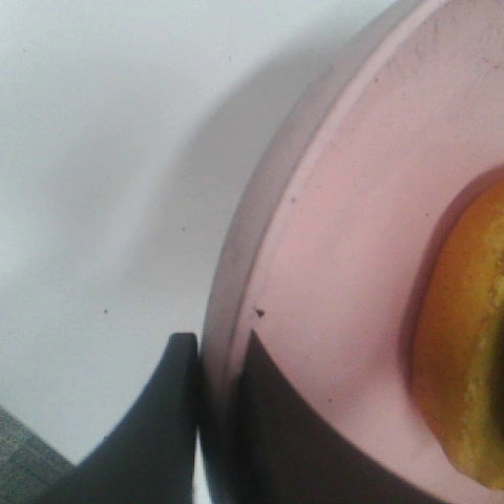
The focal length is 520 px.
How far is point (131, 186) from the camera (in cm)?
18.9
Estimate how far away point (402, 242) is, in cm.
13.6
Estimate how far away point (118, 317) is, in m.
0.201
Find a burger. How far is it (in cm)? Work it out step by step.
Position in the image: (474, 347)
Edge pixels: (473, 200), (473, 479)
Size in pixels = 479 - 200 = 279 px
Physical size: about 7.2 cm
Distance = focal length * physical size / size in pixels = 520 * 7.2 / 279 = 13.4 cm
